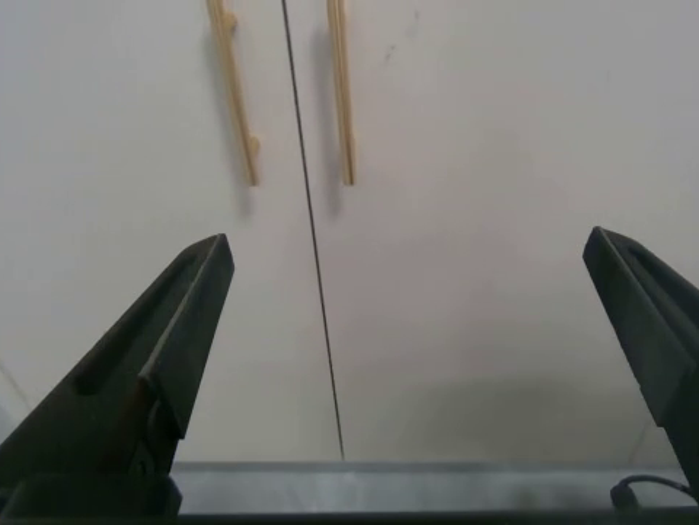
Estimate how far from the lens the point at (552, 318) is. 50.8 cm
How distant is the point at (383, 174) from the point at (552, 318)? 25.7 cm
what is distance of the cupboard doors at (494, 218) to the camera 43.4 cm
